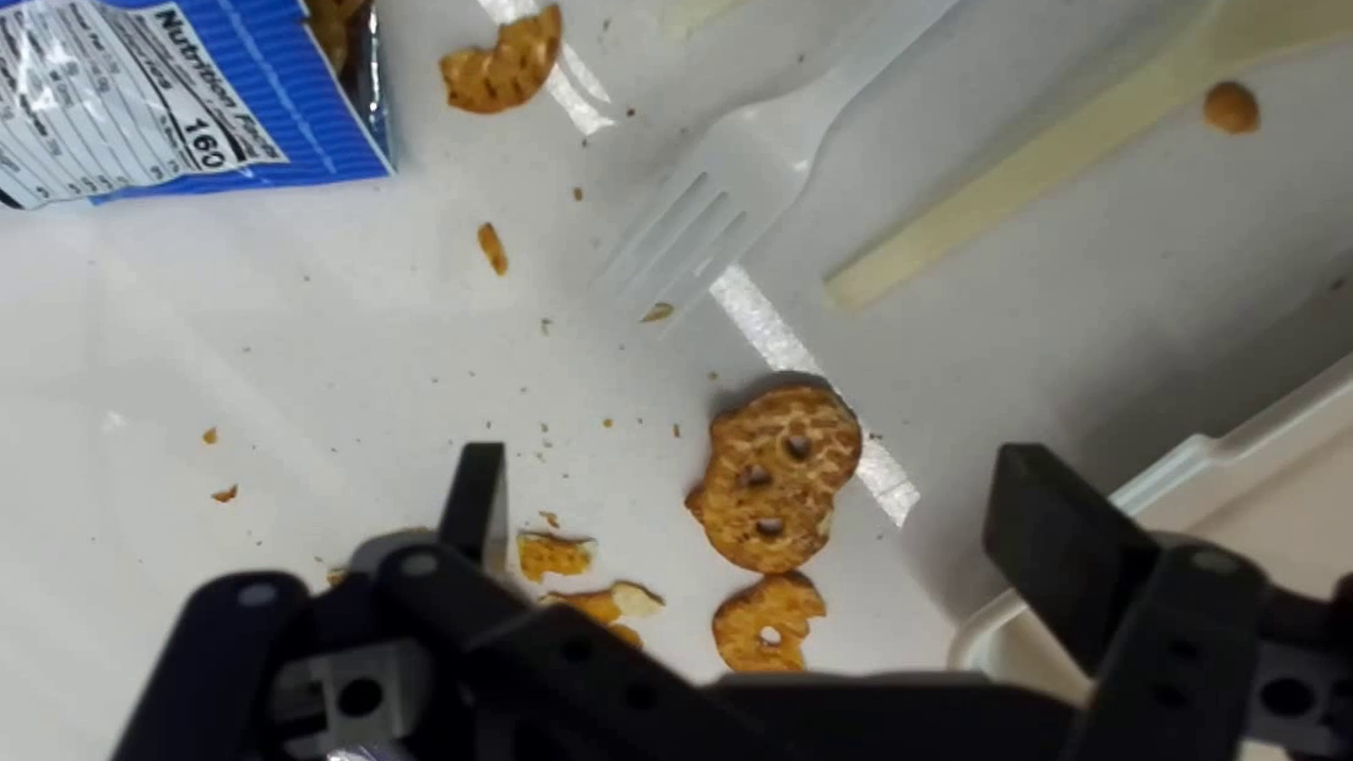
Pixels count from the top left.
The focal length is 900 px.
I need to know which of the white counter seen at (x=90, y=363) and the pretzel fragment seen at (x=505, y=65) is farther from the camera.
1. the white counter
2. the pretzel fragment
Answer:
1.
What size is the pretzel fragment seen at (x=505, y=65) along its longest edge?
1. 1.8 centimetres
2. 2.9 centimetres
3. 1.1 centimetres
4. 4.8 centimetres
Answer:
2.
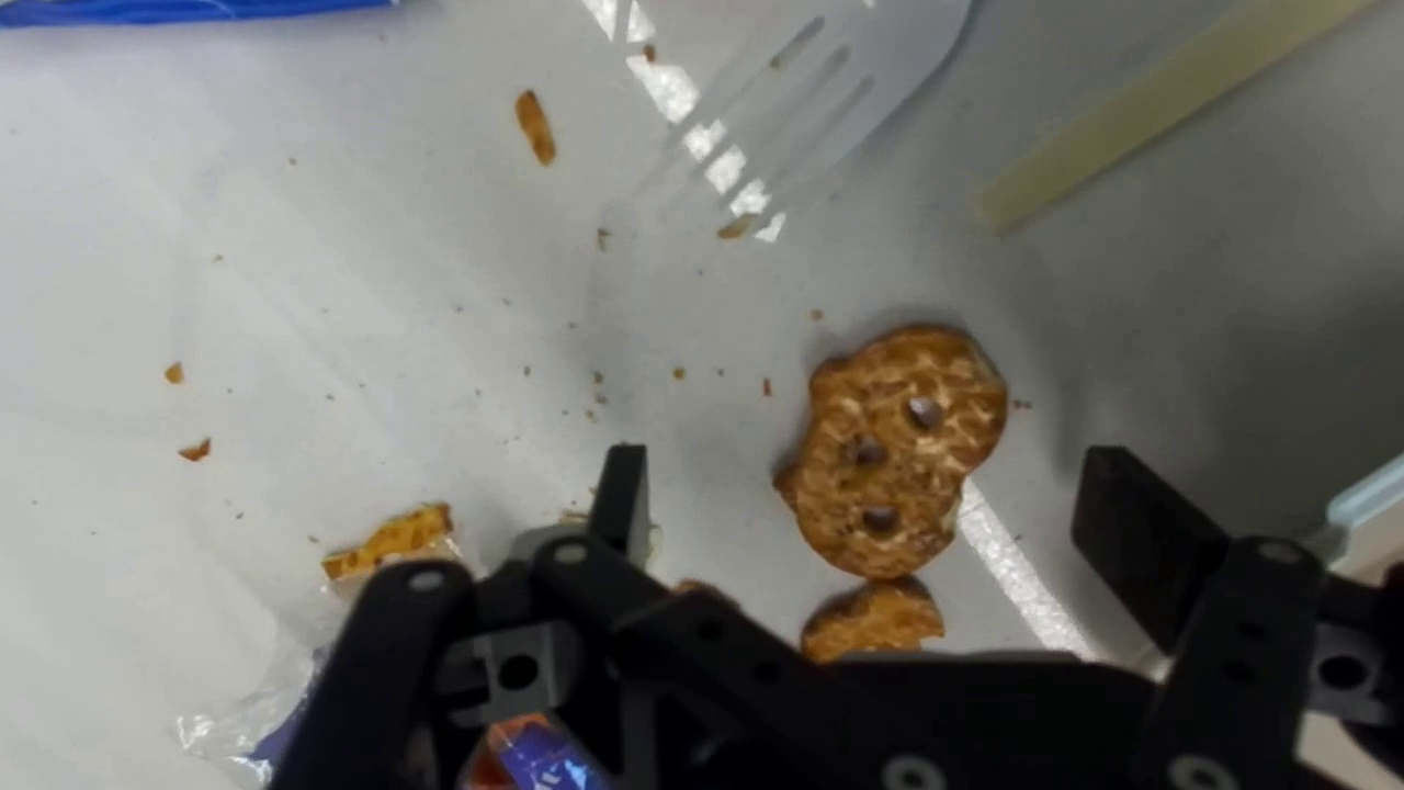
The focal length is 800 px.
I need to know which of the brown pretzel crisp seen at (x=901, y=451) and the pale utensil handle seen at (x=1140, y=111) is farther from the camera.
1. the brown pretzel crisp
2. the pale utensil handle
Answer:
1.
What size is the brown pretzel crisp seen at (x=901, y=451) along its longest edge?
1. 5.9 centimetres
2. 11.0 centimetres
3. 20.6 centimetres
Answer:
1.
